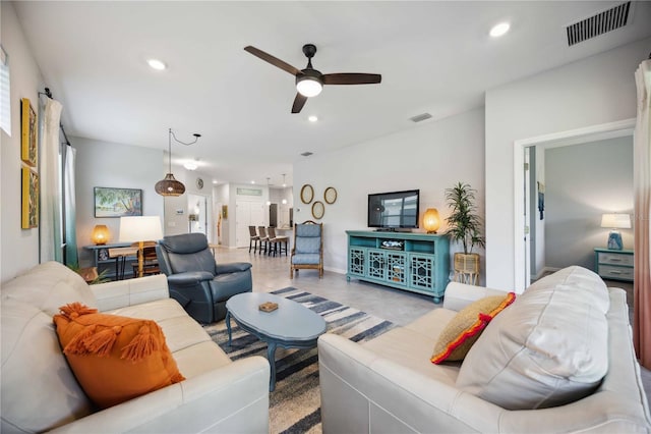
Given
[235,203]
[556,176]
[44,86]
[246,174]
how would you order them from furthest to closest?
[235,203] > [246,174] > [556,176] > [44,86]

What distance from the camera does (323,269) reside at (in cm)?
582

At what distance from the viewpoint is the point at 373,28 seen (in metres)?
2.05

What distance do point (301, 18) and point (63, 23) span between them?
6.06 ft

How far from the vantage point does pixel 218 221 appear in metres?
10.8

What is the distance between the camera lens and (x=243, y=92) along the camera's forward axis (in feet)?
10.1

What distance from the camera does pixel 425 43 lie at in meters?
2.23

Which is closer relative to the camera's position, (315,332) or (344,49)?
(315,332)

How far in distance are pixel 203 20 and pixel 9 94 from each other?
1340 millimetres

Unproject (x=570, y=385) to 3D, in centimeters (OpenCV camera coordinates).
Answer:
(63, 43, 66)

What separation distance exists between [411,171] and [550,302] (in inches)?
151

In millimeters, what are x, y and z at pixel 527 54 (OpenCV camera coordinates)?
(1878, -1509, 2398)

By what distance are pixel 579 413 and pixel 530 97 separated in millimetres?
3270

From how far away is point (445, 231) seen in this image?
4.01m

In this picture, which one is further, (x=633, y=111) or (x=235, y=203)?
(x=235, y=203)

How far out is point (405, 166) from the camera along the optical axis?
4520 millimetres

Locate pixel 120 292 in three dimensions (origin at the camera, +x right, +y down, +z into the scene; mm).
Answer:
(-1658, 613, 2086)

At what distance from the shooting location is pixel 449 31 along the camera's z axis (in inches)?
82.3

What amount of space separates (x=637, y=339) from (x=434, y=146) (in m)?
3.05

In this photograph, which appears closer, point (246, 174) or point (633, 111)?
point (633, 111)

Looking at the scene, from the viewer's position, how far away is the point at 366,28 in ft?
6.73

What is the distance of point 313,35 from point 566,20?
1.97 m

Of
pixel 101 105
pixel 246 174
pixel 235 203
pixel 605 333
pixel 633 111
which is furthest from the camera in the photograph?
pixel 235 203
